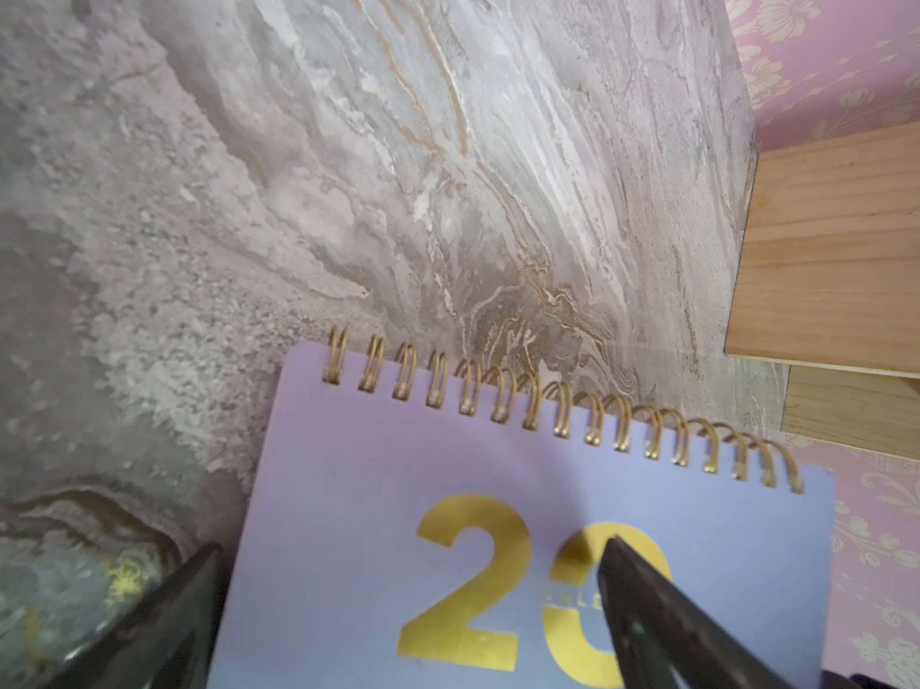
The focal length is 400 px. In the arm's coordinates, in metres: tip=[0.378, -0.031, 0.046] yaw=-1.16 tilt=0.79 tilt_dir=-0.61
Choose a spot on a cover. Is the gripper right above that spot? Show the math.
Cover: at (467, 478)
Where the gripper would land: (416, 559)
Gap right in the image ≈ 0.013 m
Gap up in the image ≈ 0.016 m
Image right, in the arm's axes = (cos(yaw), sin(yaw)) = (cos(-1.16), sin(-1.16)) = (0.399, -0.917)
Image up, in the arm's axes = (-sin(yaw), cos(yaw)) = (0.917, 0.399)
Move = gap right × image right + gap up × image up = 0.013 × (0.399, -0.917) + 0.016 × (0.917, 0.399) = (0.020, -0.006) m
New position = tip + move = (0.378, -0.031) + (0.020, -0.006) = (0.398, -0.037) m
Distance to move = √(0.020² + (-0.006)²) = 0.021 m
Lined up (within 0.02 m)? 0.021 ≥ 0.02, so no
